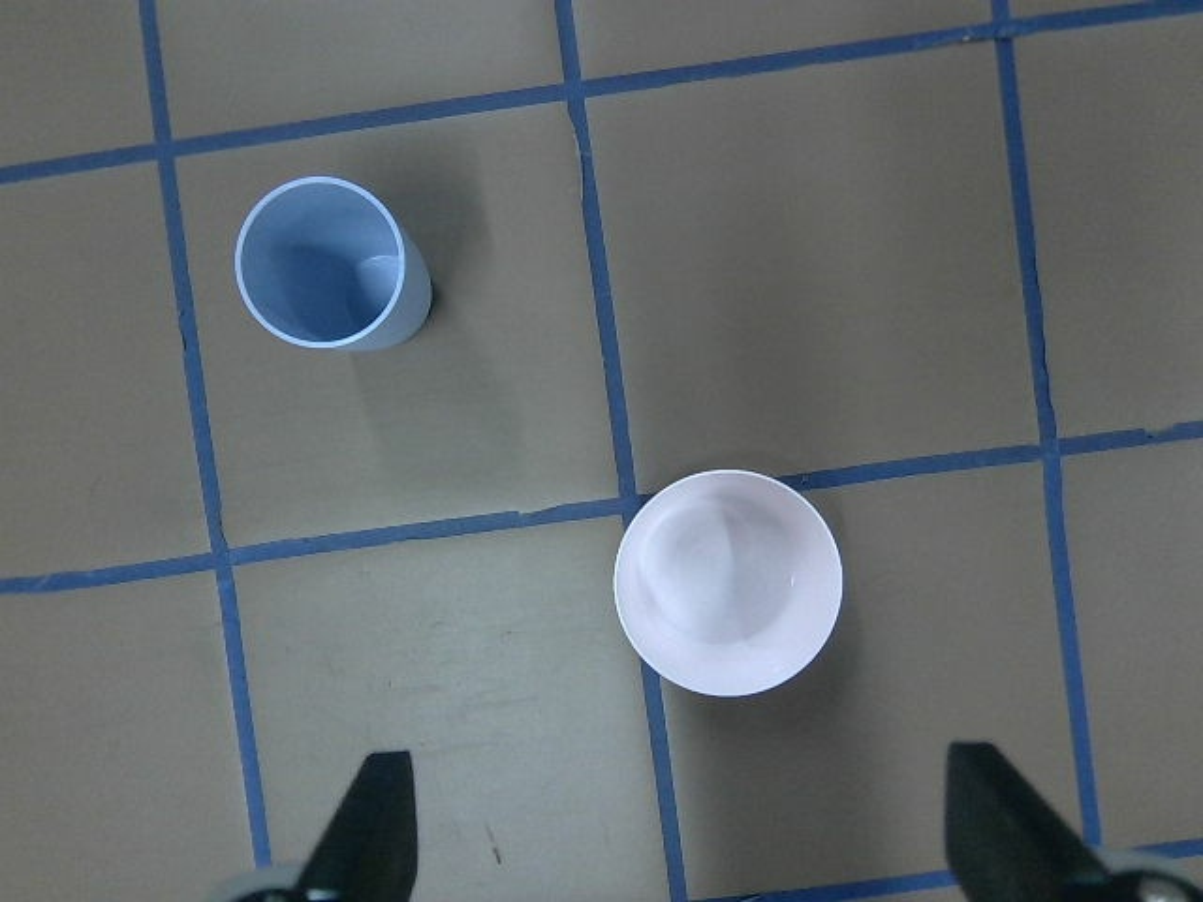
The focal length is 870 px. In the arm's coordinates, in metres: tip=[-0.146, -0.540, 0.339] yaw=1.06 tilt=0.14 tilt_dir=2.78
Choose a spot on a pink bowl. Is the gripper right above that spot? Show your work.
Pink bowl: at (728, 585)
Where the gripper would land: (646, 568)
Error right in the picture ≈ 0.046 m
Error up in the picture ≈ -0.011 m
Picture right, in the arm's axes = (cos(yaw), sin(yaw)) = (cos(1.06), sin(1.06)) = (0.489, 0.872)
Picture up, in the arm's axes = (-sin(yaw), cos(yaw)) = (-0.872, 0.489)
Move = error right · picture right + error up · picture up = 0.046 · (0.489, 0.872) + (-0.011) · (-0.872, 0.489) = (0.032, 0.035) m
Goal = tip + move = (-0.146, -0.540) + (0.032, 0.035) = (-0.114, -0.505) m
Distance to move = √(0.032² + 0.035²) = 0.047 m
Lined up (within 0.02 m)? 0.047 ≥ 0.02, so no
